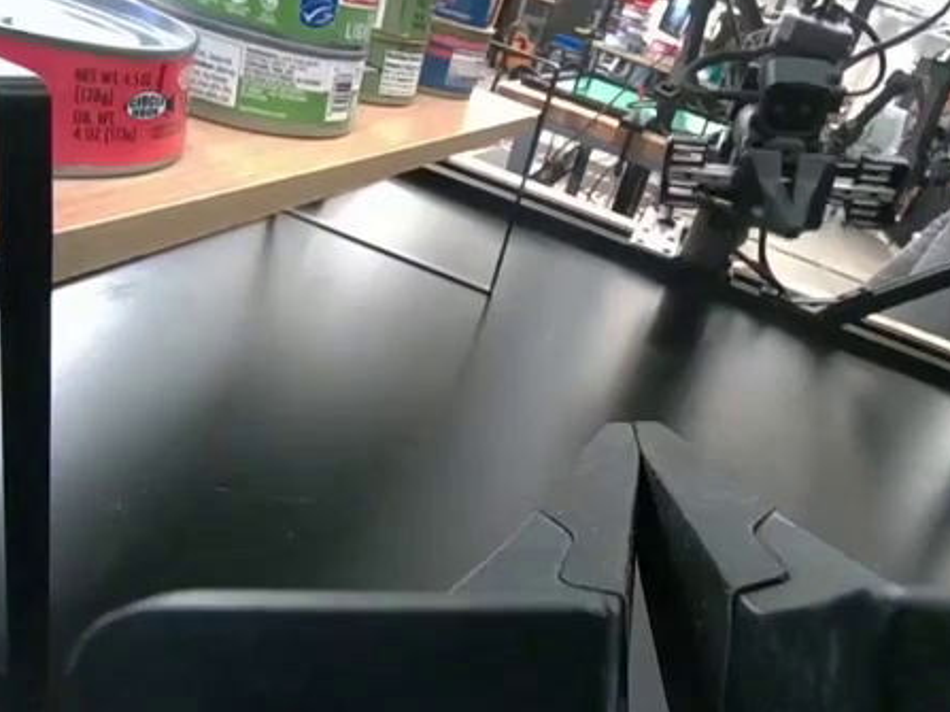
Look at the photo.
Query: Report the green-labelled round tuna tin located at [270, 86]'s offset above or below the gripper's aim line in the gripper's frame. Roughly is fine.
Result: 6 cm up.
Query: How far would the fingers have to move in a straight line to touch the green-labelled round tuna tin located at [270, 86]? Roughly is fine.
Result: 21 cm.
